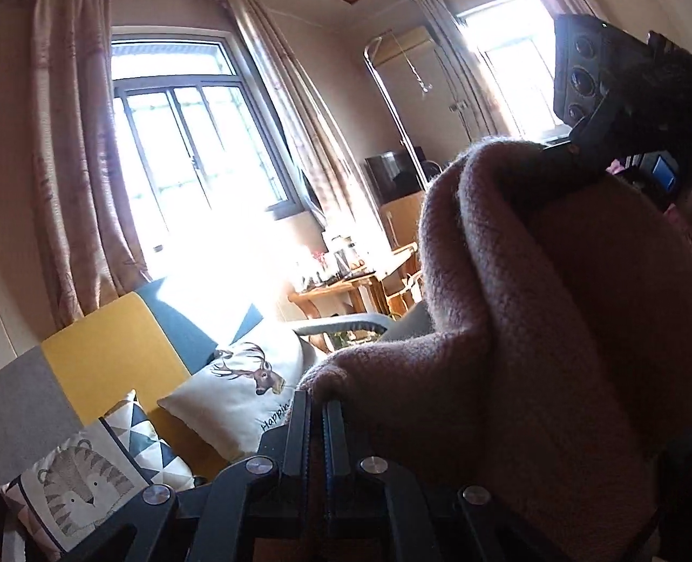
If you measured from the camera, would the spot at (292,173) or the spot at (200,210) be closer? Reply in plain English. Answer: The spot at (200,210) is closest.
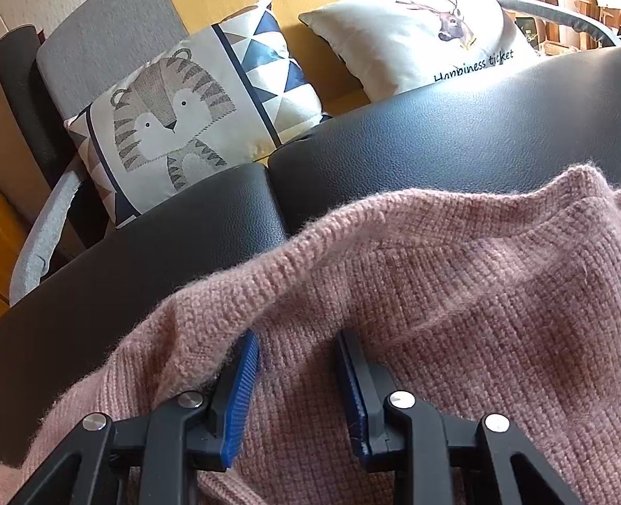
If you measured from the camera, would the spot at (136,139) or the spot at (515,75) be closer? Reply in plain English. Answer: The spot at (515,75) is closest.
